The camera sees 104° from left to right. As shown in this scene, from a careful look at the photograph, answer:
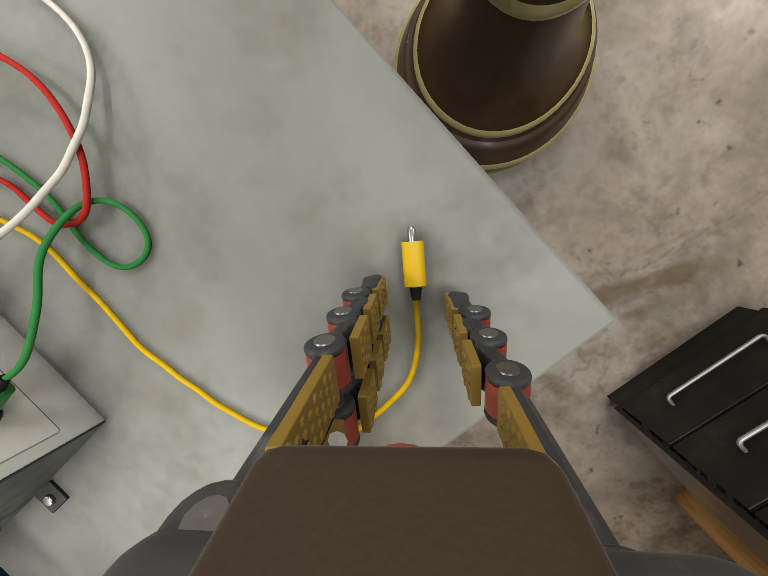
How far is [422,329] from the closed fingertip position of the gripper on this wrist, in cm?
3.9

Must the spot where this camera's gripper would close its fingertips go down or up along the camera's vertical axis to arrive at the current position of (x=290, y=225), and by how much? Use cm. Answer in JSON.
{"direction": "up", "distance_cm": 6.0}

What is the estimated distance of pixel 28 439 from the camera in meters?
0.202

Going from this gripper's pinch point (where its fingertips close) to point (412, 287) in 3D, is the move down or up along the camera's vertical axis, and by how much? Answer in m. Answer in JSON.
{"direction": "up", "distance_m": 0.019}

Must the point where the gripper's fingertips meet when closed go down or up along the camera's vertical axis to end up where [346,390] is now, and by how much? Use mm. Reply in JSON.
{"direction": "down", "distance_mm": 18}

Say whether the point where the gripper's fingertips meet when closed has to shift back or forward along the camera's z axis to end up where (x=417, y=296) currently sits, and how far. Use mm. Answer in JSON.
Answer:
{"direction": "forward", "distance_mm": 24}

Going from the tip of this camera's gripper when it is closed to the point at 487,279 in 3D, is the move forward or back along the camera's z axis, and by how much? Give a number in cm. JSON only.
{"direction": "forward", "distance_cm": 2.7}

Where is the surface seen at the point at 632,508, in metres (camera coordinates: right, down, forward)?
(0.921, 0.817, 1.122)

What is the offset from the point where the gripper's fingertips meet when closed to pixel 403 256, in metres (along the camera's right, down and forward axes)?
(-0.006, -0.038, 0.018)

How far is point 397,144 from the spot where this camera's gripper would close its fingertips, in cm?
11.0

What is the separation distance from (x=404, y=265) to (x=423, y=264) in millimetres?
12

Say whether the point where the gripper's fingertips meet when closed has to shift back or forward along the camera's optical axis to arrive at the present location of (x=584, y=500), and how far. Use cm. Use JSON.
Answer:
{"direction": "back", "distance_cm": 10.5}

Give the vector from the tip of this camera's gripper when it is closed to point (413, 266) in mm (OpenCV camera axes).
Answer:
(0, -32, 17)

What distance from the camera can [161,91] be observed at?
199mm

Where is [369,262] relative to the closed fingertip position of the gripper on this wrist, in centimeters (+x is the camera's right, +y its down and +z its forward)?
(-2.8, -3.6, 3.4)

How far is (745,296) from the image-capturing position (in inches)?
38.20

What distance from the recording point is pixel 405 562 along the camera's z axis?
0.021 meters

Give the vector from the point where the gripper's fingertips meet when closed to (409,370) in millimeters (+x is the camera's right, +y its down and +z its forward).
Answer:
(0, 38, 42)

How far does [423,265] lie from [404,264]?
0.46 inches

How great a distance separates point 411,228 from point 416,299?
0.145 feet
